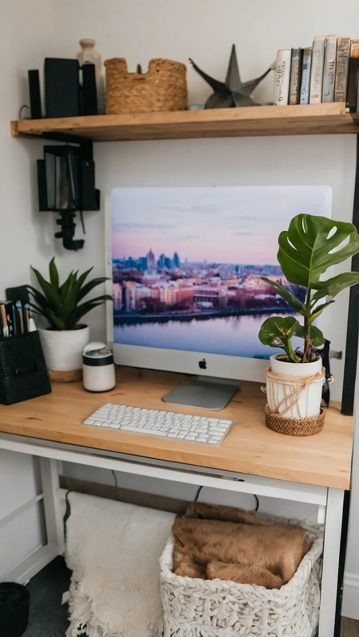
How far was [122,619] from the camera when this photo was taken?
5.31ft

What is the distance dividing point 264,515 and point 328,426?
1.74ft

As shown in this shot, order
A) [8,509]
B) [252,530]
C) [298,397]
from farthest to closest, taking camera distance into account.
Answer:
[8,509] > [252,530] > [298,397]

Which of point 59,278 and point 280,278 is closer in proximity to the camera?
point 280,278

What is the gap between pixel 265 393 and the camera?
1568 mm

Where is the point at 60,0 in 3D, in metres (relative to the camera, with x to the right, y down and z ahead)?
(-0.40, -1.08, 1.81)

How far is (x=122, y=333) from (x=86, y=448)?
44cm

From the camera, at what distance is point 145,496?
1971 mm

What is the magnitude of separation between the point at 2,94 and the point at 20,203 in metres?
0.34

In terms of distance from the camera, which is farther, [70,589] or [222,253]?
[70,589]

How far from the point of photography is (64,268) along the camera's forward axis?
2.00m

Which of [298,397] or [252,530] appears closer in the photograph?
[298,397]

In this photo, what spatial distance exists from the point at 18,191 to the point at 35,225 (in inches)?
5.8

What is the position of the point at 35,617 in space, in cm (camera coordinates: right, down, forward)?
(-46, 96, 172)

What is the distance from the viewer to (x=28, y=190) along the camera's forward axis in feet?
5.96

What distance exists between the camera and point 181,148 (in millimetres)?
1724

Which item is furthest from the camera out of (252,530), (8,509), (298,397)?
(8,509)

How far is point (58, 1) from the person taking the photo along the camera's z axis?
1.82 metres

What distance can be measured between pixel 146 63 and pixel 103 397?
1073 mm

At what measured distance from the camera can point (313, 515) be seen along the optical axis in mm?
1729

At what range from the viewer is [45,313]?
1.75 meters

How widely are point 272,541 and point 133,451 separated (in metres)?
0.51

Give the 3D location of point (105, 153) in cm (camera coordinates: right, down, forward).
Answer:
(-25, -57, 185)
